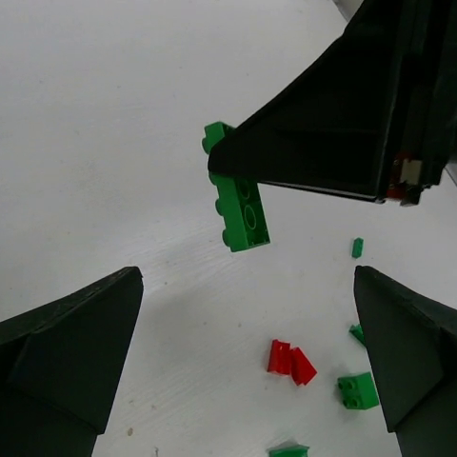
[request] Working up from the photo's lower edge, would the green lego at (x=357, y=389) be met later than the small teal plastic brick at (x=357, y=245)?
[reply] no
[request] Where should a robot be, left or right of the small teal plastic brick at (x=357, y=245), to pull it away from the side edge of the picture it's nearest?
[reply] left
[request] If this photo were rotated 180 degrees, would the small teal plastic brick at (x=357, y=245) end up left of centre?
[reply] yes
[request] During a right-to-left gripper sweep in the camera's view, is the green lego at (x=357, y=389) reached after or before the gripper's present spot?
[reply] before
[request] If this photo were mirrored left to right, would the green lego at (x=357, y=389) end up on the left half?
[reply] yes
